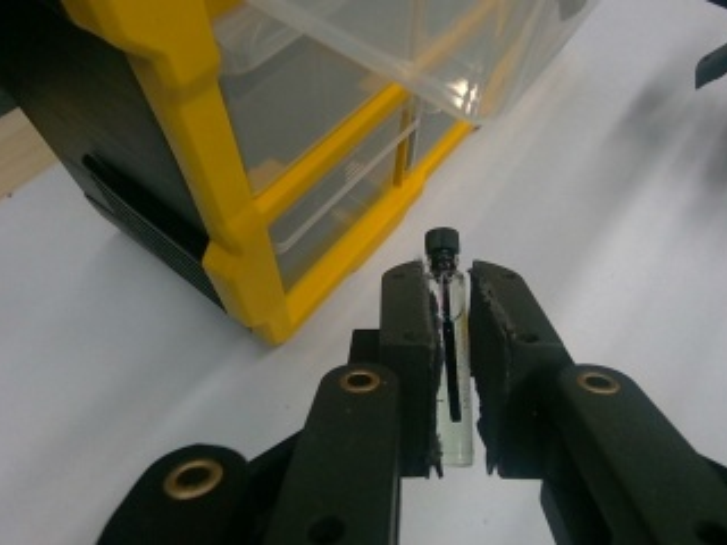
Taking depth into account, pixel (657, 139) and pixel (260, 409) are 38.6 centimetres apart.
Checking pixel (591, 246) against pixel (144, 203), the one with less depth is pixel (144, 203).
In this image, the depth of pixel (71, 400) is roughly 29.2 centimetres.
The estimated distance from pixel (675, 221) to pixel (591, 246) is 7.7 centimetres.
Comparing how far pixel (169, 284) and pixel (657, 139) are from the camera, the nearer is pixel (169, 284).
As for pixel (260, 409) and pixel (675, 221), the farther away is pixel (675, 221).
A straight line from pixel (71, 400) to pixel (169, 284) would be 8.5 centimetres long.
